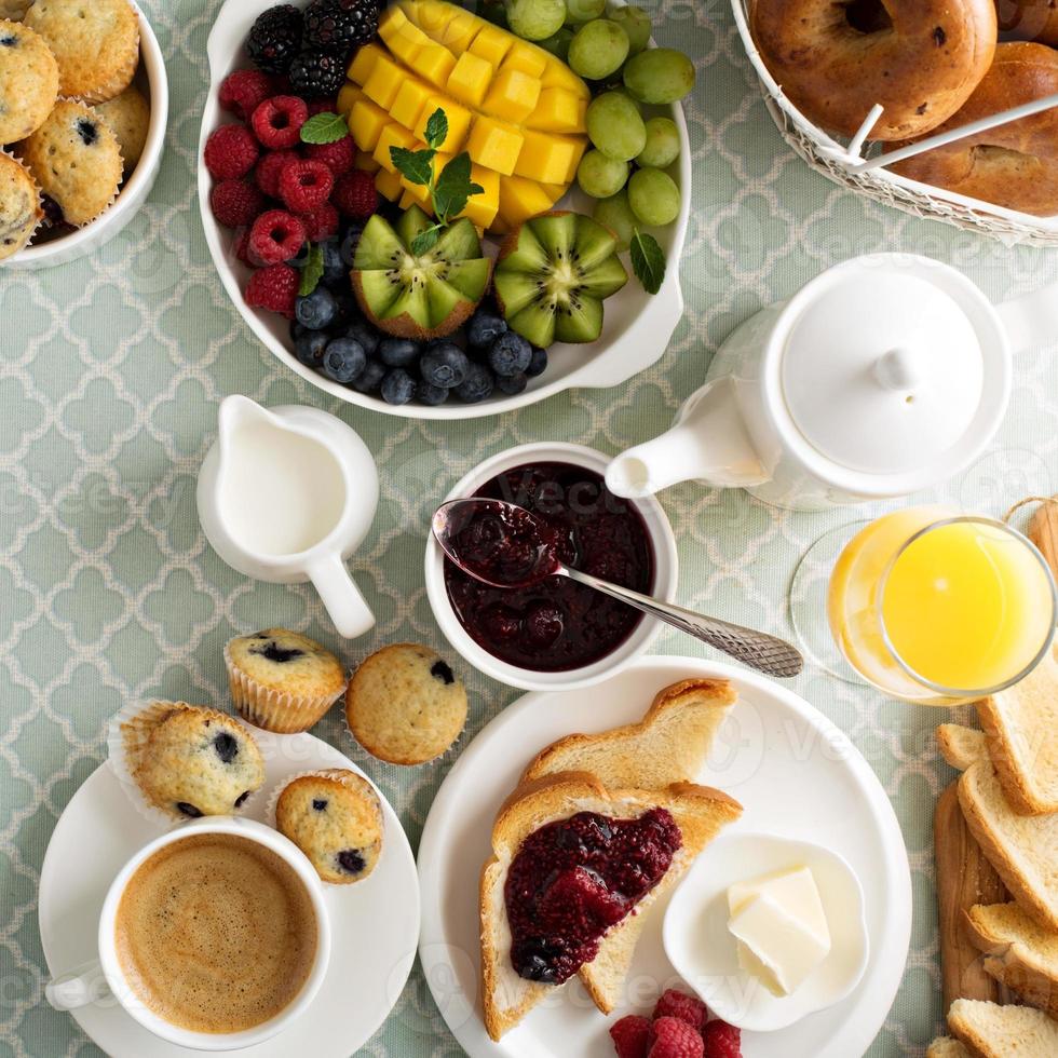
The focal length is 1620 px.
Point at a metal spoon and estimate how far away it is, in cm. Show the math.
Location: (539, 561)
Edge pixels: (435, 516), (801, 668)
Apparent span = √((801 - 435)² + (668 - 516)²) = 396 px
True span ≈ 15.2 cm
Distance = focal length · true span / apparent span = 1620 · 15.2 / 396 = 62.2 cm
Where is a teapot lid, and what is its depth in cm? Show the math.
Location: (884, 371)
Edge pixels: (832, 270), (938, 479)
Apparent span = √((938 - 832)² + (479 - 270)²) = 234 px
True span ≈ 8.1 cm
Distance = focal length · true span / apparent span = 1620 · 8.1 / 234 = 56.1 cm
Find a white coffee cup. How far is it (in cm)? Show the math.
Location: (126, 995)
Edge pixels: (57, 1008), (319, 879)
Apparent span = √((319 - 57)² + (1008 - 879)²) = 292 px
True span ≈ 11.0 cm
Distance = focal length · true span / apparent span = 1620 · 11.0 / 292 = 61.0 cm
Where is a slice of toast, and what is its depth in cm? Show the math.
Location: (552, 809)
Edge pixels: (483, 955), (688, 783)
Apparent span = √((688 - 483)² + (955 - 783)²) = 268 px
True span ≈ 10.8 cm
Distance = focal length · true span / apparent span = 1620 · 10.8 / 268 = 65.3 cm
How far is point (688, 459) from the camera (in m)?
0.595
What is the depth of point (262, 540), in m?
0.634
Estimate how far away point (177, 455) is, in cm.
67.8
